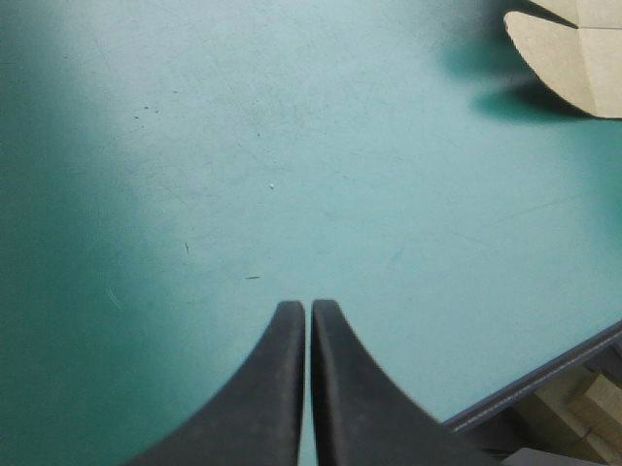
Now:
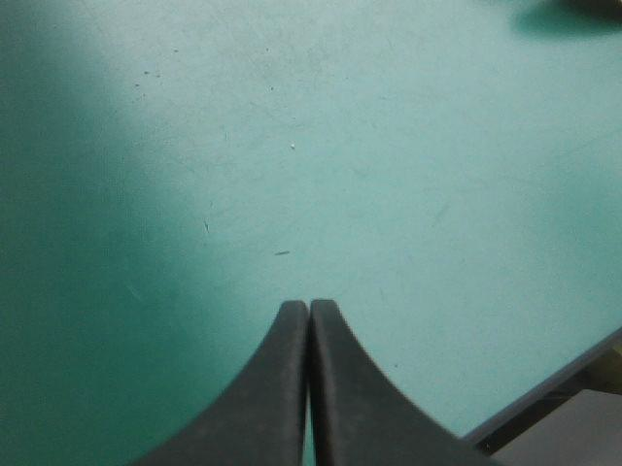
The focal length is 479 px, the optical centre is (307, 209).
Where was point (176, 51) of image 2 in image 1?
[176, 92]
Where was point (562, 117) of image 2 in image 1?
[504, 187]
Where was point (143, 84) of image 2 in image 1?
[142, 117]
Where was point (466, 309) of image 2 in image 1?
[410, 341]
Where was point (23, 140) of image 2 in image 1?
[24, 153]
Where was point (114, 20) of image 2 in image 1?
[122, 59]
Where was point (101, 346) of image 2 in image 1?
[75, 346]
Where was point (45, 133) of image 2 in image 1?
[45, 149]
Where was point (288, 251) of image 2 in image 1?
[258, 277]
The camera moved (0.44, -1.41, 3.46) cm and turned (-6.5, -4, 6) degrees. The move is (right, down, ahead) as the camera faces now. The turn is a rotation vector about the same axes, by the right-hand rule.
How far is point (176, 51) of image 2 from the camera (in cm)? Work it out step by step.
Same point in image 1: (176, 92)
Lens distortion: small
With the camera's turn undone = (176, 92) rotated by (6.5, 4, -6) degrees = (193, 48)
Parallax in x = 193 - 176 = 17 px
Pixels from centre = 193 - 307 = -114 px
Depth = (focal length * move right - pixels from centre * move ahead) / parallax = (479 * 0.44 - (-114) * 3.46) / 17 = (210.76 - (-394.44)) / 17 = 605.2 / 17 = 35.6 cm
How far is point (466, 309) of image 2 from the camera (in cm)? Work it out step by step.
Same point in image 1: (410, 341)
Lens distortion: small
With the camera's turn undone = (410, 341) rotated by (6.5, 4, -6) degrees = (453, 273)
Parallax in y = 273 - 309 = -36 px
Pixels from centre = 273 - 209 = 64 px
Depth = (focal length * move down - pixels from centre * move ahead) / parallax = (479 * (-1.41) - 64 * 3.46) / (-36) = (-675.39 - 221.44) / (-36) = -896.83 / (-36) = 24.9 cm
